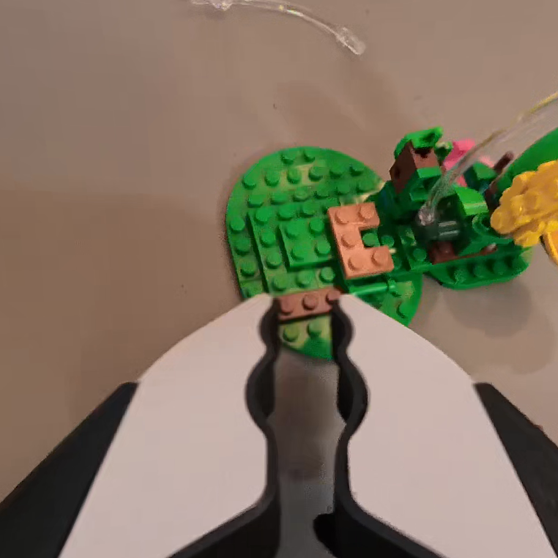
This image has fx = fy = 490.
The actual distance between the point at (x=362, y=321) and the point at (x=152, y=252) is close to eight centimetres.
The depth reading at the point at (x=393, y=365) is ten centimetres.
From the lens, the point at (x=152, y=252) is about sixteen centimetres away.
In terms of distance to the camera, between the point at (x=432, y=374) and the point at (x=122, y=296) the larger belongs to the point at (x=122, y=296).
